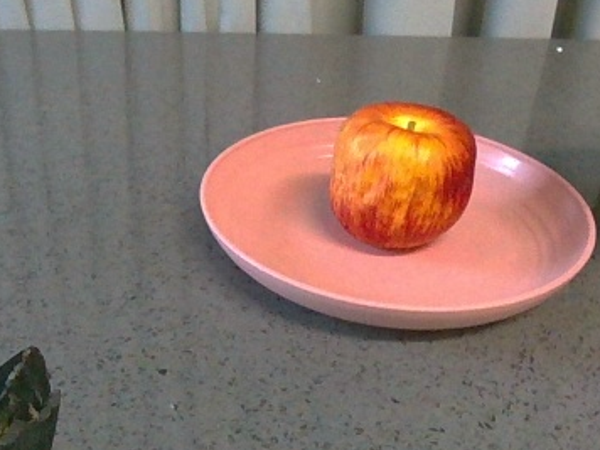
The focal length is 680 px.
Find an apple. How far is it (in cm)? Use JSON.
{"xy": [403, 164], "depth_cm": 29.7}
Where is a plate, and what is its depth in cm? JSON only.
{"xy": [523, 238], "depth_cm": 34.3}
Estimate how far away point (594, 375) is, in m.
0.265
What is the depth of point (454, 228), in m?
0.355
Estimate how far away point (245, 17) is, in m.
0.706
